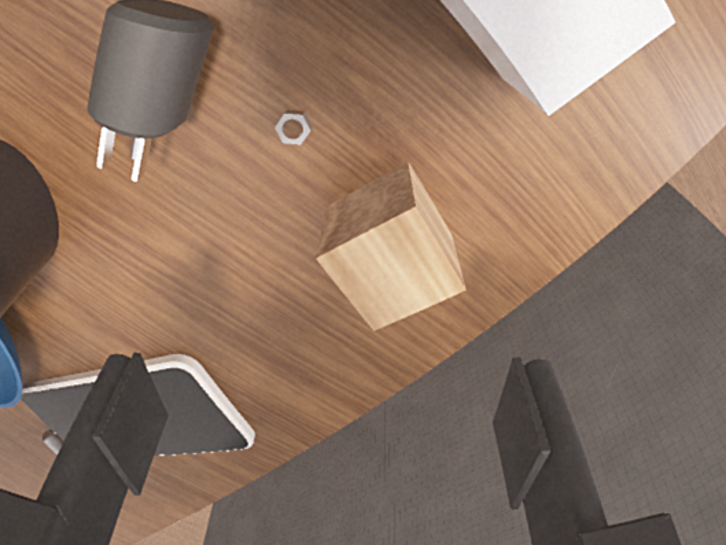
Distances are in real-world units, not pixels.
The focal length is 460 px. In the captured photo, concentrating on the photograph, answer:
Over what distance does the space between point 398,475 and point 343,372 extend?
467mm

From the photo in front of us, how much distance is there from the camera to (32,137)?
0.450 feet

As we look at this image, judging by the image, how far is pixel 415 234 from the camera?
12.3 cm

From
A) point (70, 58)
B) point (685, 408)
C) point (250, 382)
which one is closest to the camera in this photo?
point (70, 58)

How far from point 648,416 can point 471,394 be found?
0.848ft

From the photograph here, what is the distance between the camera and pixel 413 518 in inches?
20.62

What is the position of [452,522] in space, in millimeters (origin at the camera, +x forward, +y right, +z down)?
(474, 106, 293)

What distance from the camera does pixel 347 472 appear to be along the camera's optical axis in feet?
2.266

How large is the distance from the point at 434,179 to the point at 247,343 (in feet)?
0.351

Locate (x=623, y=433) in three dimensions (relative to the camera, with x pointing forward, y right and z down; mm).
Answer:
(376, 254, 156)

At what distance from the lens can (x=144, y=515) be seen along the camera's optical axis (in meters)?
0.327

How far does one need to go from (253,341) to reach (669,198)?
0.532 m

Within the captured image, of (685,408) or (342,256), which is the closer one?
(342,256)

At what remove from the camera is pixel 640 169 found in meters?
0.141

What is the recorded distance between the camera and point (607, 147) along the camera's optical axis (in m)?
0.137

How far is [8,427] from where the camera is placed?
26.6 cm
